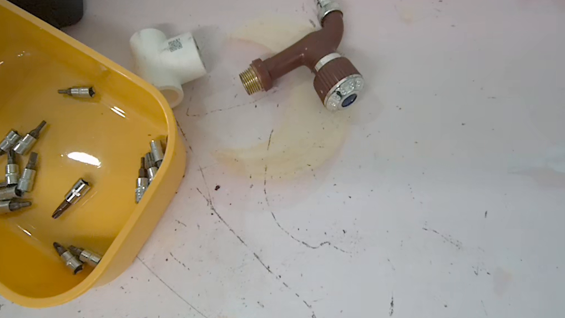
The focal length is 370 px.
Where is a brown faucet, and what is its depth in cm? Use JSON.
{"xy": [313, 51], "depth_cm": 32.3}
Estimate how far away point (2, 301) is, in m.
0.308
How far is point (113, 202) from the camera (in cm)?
32.0
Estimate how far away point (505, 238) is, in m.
0.298
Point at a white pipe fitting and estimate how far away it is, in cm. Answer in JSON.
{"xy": [169, 65], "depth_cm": 31.7}
